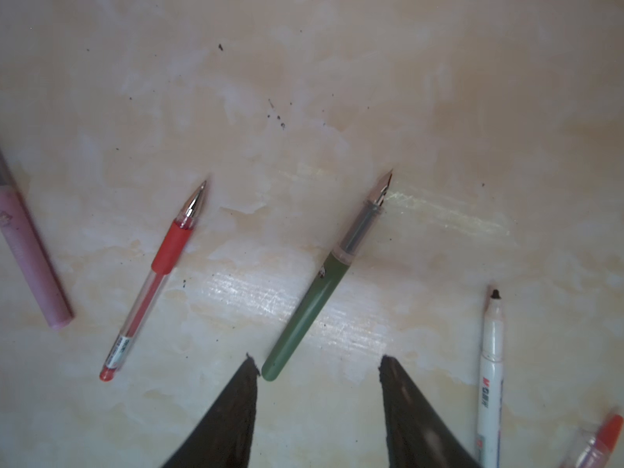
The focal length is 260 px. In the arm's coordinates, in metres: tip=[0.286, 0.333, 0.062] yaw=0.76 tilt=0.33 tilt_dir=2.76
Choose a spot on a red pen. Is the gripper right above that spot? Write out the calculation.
Red pen: pixel (180, 229)
Going straight down, the gripper lands at: (328, 304)
Error right in the image ≈ -0.077 m
Error up in the image ≈ 0.040 m
Image right, in the arm's axes = (cos(yaw), sin(yaw)) = (cos(0.76), sin(0.76)) = (0.725, 0.689)
Image up, in the arm's axes = (-sin(yaw), cos(yaw)) = (-0.689, 0.725)
Move = error right × image right + error up × image up = -0.077 × (0.725, 0.689) + 0.040 × (-0.689, 0.725) = (-0.083, -0.024) m
Target = tip + move = (0.286, 0.333) + (-0.083, -0.024) = (0.203, 0.309) m
Distance to move = √((-0.083)² + (-0.024)²) = 0.086 m
Lined up (within 0.02 m)? 0.086 ≥ 0.02, so no
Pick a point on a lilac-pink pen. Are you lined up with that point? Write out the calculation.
Lilac-pink pen: pixel (32, 264)
Going straight down, the gripper lands at: (328, 304)
Error right in the image ≈ -0.173 m
Error up in the image ≈ 0.018 m
Image right, in the arm's axes = (cos(yaw), sin(yaw)) = (cos(0.76), sin(0.76)) = (0.725, 0.689)
Image up, in the arm's axes = (-sin(yaw), cos(yaw)) = (-0.689, 0.725)
Move = error right × image right + error up × image up = -0.173 × (0.725, 0.689) + 0.018 × (-0.689, 0.725) = (-0.138, -0.106) m
Target = tip + move = (0.286, 0.333) + (-0.138, -0.106) = (0.148, 0.227) m
Distance to move = √((-0.138)² + (-0.106)²) = 0.174 m
Lined up (within 0.02 m)? 0.174 ≥ 0.02, so no
